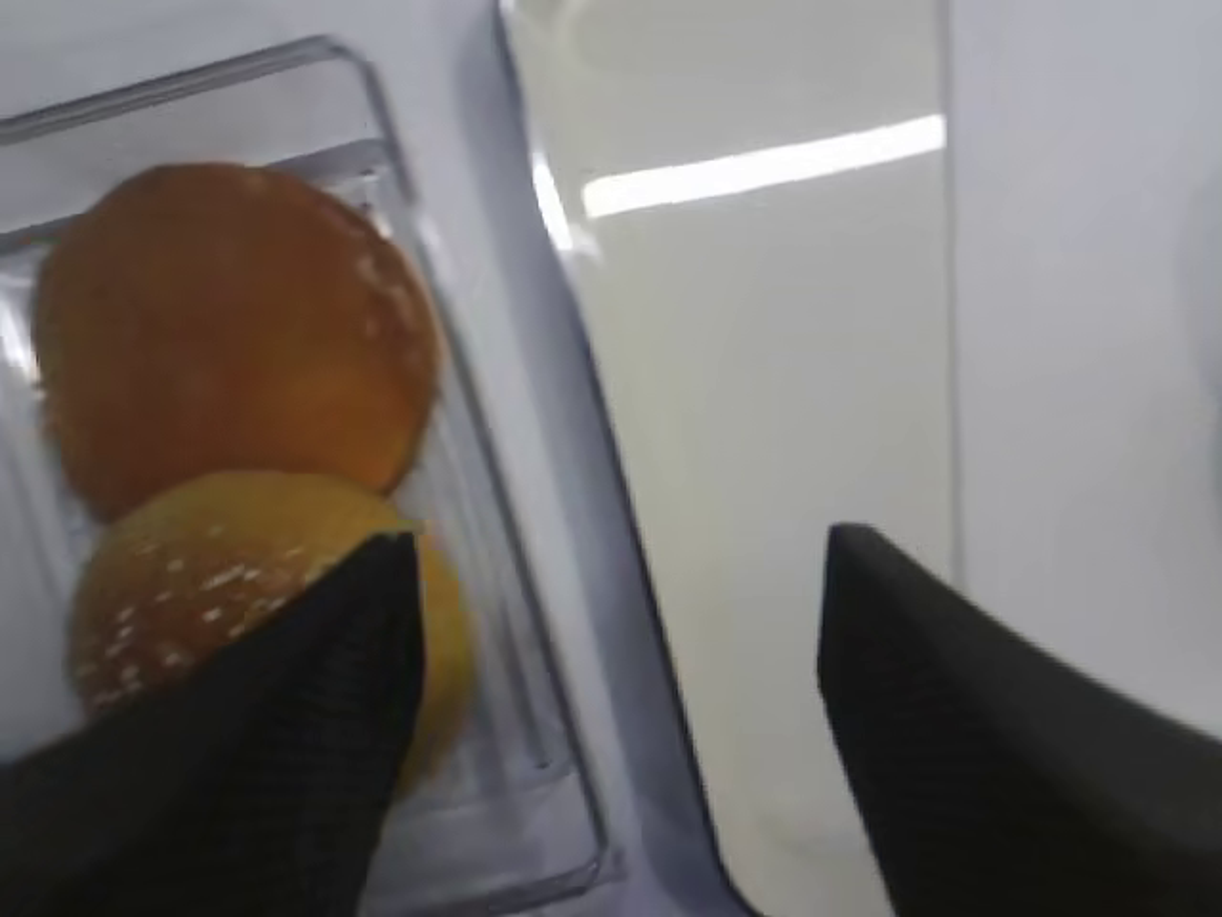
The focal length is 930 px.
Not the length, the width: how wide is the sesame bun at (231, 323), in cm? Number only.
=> 9.0
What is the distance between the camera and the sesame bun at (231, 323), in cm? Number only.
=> 21.8
